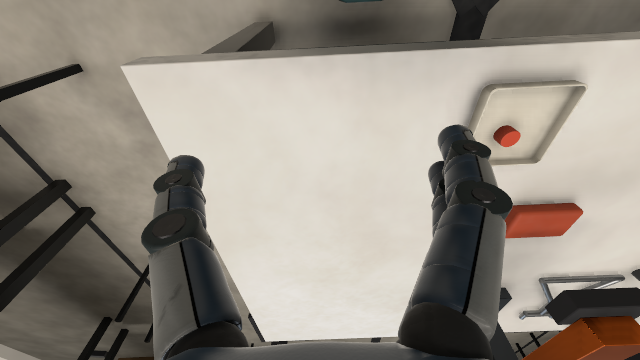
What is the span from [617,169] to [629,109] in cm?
13.5

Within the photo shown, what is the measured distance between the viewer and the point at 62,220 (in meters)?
1.57

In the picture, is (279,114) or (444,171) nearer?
(444,171)

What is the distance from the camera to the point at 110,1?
2.823 feet

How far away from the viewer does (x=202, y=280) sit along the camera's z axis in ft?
0.20

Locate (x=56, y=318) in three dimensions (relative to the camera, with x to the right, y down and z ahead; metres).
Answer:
(-2.760, 1.451, 2.499)

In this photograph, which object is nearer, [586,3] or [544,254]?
[544,254]

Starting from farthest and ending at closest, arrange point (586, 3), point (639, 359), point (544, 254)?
point (639, 359)
point (586, 3)
point (544, 254)

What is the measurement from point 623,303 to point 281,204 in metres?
0.57

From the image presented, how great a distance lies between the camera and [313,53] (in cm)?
31.6

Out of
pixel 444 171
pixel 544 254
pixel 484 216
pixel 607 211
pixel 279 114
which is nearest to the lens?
pixel 484 216

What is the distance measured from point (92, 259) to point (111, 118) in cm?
139.1

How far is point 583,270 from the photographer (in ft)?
2.15

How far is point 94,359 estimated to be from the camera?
335.3 centimetres

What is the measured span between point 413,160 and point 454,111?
9.7cm

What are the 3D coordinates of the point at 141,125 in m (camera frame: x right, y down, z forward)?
(-0.870, -0.266, 1.163)

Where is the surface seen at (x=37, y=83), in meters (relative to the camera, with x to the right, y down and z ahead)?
(-0.989, -0.338, 0.835)

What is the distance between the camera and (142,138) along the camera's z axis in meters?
1.21

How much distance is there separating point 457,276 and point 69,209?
2182 millimetres

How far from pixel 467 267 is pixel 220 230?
537 millimetres

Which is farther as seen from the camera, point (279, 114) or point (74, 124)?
point (74, 124)

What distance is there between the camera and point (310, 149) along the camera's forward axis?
0.40 meters

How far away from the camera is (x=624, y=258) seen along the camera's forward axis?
0.62m
